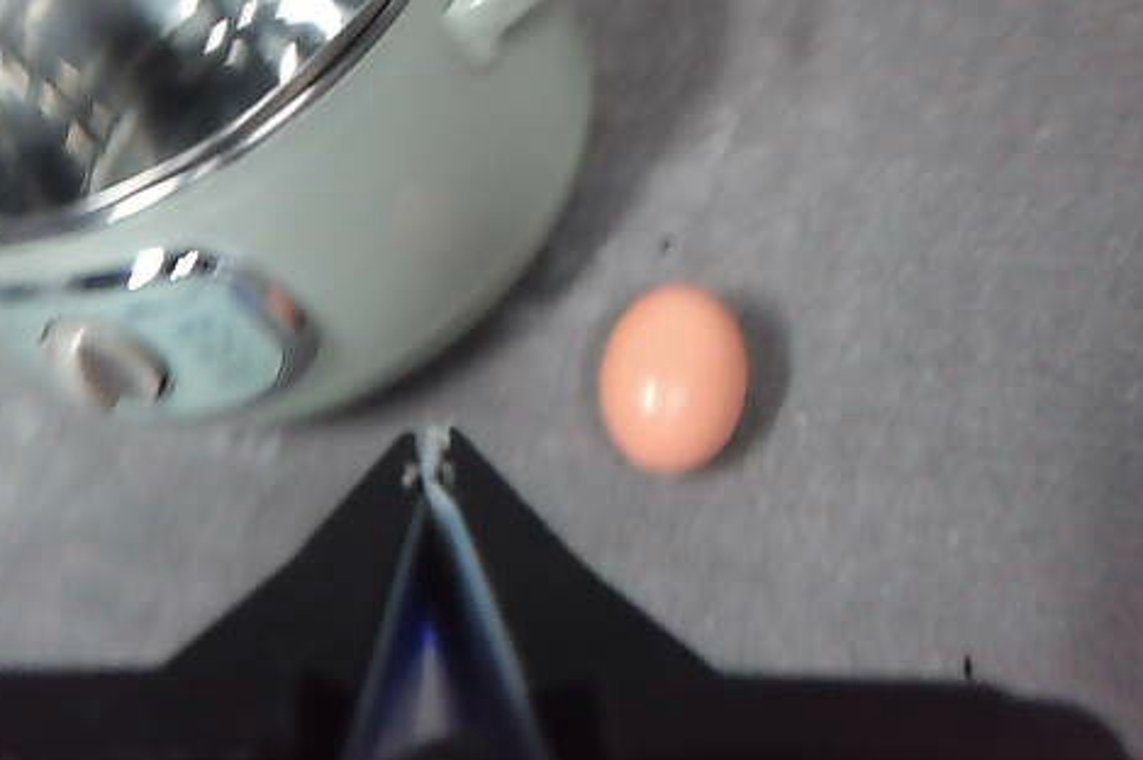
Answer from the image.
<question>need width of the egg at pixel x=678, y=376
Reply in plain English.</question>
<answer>The egg at pixel x=678, y=376: about 4.5 cm.</answer>
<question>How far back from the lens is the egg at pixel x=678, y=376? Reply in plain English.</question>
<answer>Its depth is about 31.6 cm.</answer>
